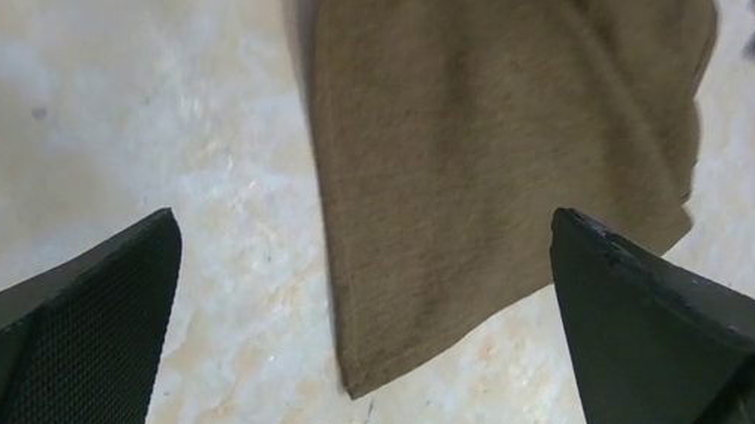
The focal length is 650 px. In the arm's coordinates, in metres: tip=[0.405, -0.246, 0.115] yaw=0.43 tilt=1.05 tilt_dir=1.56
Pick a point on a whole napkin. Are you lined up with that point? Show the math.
Whole napkin: at (516, 23)
Going straight down, the gripper lands at: (203, 204)
Offset right in the image: about 0.154 m
Offset up in the image: about 0.081 m
Image right, in the arm's axes = (cos(yaw), sin(yaw)) = (cos(0.43), sin(0.43)) = (0.909, 0.417)
Image up, in the arm's axes = (-sin(yaw), cos(yaw)) = (-0.417, 0.909)
Move = offset right * image right + offset up * image up = 0.154 * (0.909, 0.417) + 0.081 * (-0.417, 0.909) = (0.106, 0.138) m
Target = tip + move = (0.405, -0.246) + (0.106, 0.138) = (0.511, -0.108) m
Distance to move = sqrt(0.106^2 + 0.138^2) = 0.174 m
Lined up (within 0.02 m)? 0.174 >= 0.02, so no
